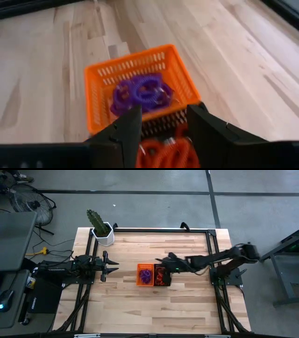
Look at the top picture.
[request] How far must the fingertips go to be at the purple spring keychains near (139, 93)?
[reply] The distance separating the purple spring keychains near (139, 93) from the fingertips is 13 cm.
[request] What is the projected distance from the fingertips to the orange bin near (95, 106) along the approach direction?
[reply] Looking down the gripper's axis, the fingertips are behind the orange bin near (95, 106) by 11 cm.
[request] the orange spring keychains near (164, 151) less than 5.5 cm from the end effector fingertips
Return a boolean.
[reply] false
